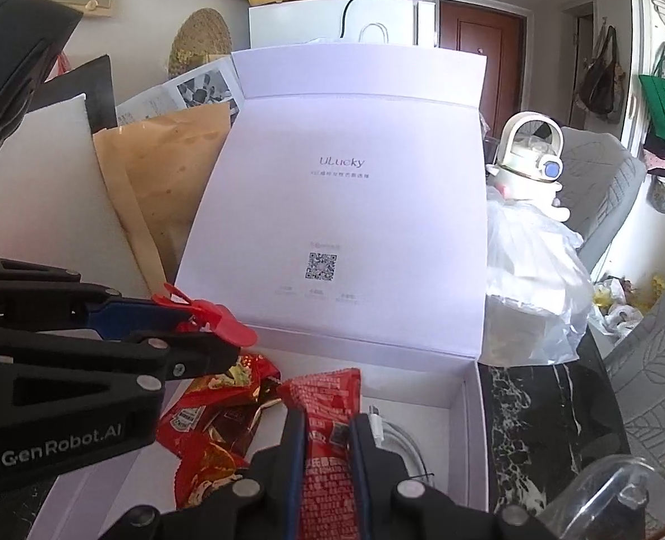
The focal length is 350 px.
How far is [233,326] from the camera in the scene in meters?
0.139

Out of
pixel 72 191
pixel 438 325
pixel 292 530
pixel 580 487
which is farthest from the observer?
pixel 72 191

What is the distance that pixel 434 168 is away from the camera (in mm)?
253

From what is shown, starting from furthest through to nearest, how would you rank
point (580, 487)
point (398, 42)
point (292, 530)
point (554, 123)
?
1. point (398, 42)
2. point (554, 123)
3. point (580, 487)
4. point (292, 530)

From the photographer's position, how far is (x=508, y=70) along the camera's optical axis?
2922 mm

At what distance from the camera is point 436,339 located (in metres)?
0.208

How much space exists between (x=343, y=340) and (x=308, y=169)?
13.7 cm

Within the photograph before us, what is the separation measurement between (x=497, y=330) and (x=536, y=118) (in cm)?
29.0

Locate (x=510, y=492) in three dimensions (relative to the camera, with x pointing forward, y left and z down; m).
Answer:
(0.173, -0.123, 0.142)

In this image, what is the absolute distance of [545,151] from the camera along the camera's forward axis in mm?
352

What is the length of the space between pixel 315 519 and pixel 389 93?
320 millimetres

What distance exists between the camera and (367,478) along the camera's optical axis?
0.075 m

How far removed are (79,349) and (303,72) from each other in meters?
0.299

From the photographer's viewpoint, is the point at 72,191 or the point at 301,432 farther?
the point at 72,191

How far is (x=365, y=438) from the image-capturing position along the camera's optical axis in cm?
9.5

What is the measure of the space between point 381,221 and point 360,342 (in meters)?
0.085

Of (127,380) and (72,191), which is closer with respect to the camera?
(127,380)

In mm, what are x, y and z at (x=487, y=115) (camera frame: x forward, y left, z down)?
(3283, -1689, -1775)

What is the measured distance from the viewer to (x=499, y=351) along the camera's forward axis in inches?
9.88

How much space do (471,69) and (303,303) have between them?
0.802ft

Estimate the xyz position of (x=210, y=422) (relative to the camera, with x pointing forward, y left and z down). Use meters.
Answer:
(0.210, 0.085, 0.103)

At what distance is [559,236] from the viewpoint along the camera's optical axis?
0.822 feet
